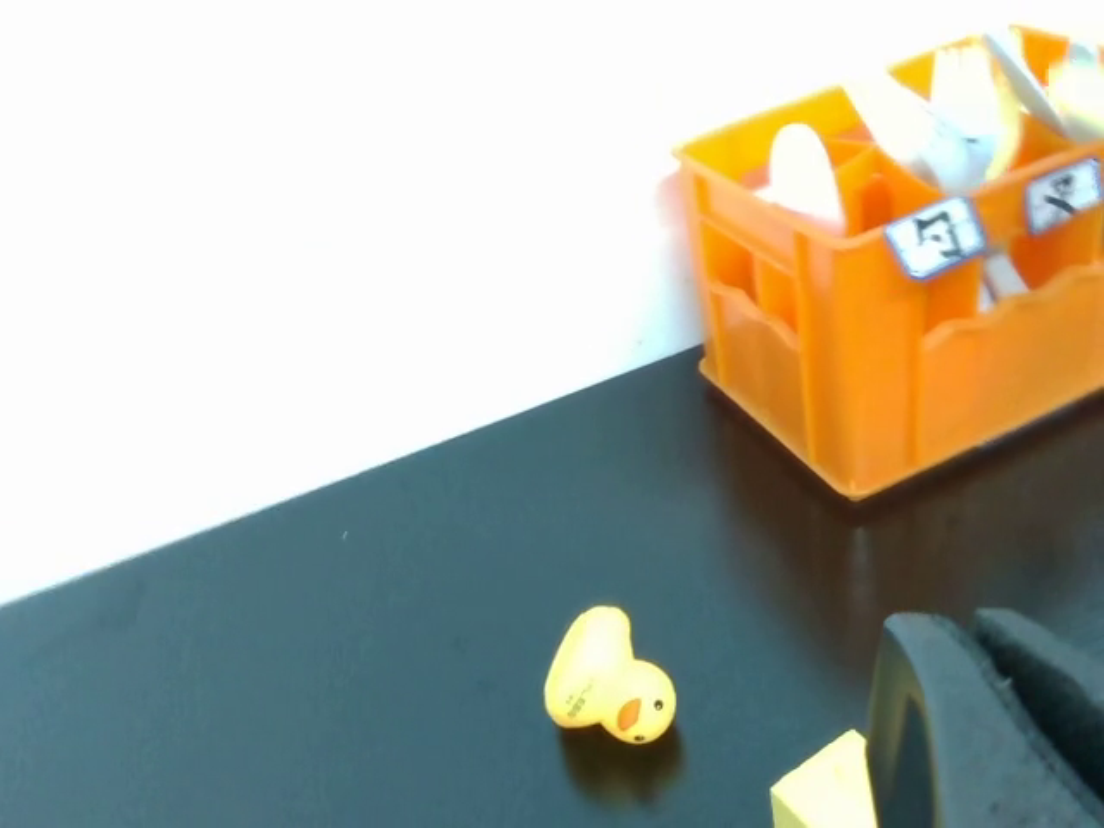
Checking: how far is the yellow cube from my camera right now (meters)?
About 0.322 meters
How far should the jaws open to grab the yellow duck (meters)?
About 0.046 meters
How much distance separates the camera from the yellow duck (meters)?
About 0.381 meters
